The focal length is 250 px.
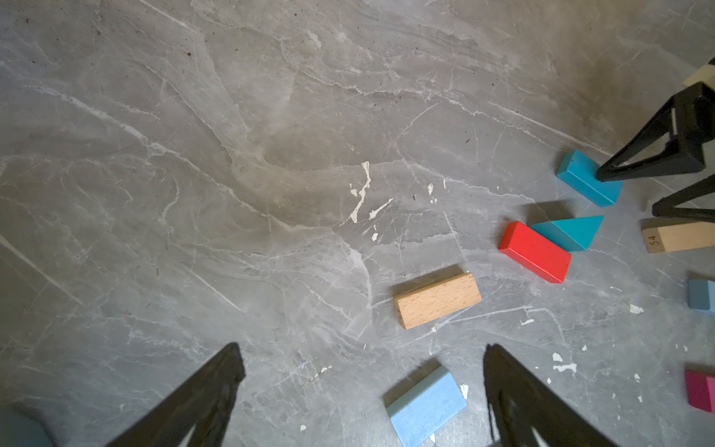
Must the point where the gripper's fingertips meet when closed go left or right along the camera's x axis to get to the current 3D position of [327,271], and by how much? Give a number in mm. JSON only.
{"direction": "left", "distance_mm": 28}

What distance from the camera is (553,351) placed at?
230 mm

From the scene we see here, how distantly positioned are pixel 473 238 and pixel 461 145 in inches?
3.71

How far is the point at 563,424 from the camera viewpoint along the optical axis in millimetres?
60

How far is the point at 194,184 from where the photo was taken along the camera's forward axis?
0.23 metres

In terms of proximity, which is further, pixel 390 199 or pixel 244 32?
pixel 244 32

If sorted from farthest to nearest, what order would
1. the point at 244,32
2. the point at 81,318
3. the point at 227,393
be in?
1. the point at 244,32
2. the point at 81,318
3. the point at 227,393

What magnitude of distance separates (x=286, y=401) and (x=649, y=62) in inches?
21.86

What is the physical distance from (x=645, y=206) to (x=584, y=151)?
0.280ft

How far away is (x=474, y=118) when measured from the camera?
0.908ft

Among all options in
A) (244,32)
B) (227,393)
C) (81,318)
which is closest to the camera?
(227,393)

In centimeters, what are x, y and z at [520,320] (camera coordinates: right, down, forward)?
(15.1, 9.0, 23.4)

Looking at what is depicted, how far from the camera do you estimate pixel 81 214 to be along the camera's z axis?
0.21 metres

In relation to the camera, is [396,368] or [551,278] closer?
[396,368]

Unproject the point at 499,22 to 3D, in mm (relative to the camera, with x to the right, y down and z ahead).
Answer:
(176, -229, 311)

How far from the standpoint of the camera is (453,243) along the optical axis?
9.58 inches

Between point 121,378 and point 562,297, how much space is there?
1.267ft

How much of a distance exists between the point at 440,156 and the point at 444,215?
6.0cm

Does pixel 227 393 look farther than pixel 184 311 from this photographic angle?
No

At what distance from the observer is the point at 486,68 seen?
294mm

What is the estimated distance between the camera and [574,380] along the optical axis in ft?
0.74

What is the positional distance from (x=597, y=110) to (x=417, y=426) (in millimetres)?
376

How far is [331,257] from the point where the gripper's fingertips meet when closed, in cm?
13.7

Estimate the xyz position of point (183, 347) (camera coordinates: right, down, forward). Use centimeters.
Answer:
(-14.1, 9.8, 20.1)

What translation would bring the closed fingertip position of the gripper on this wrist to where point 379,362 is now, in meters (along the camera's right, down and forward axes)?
(0.018, 0.065, 0.119)

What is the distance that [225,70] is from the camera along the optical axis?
0.26 metres

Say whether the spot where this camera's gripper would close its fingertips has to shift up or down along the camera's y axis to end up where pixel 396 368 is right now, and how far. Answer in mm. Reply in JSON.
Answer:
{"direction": "down", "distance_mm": 71}
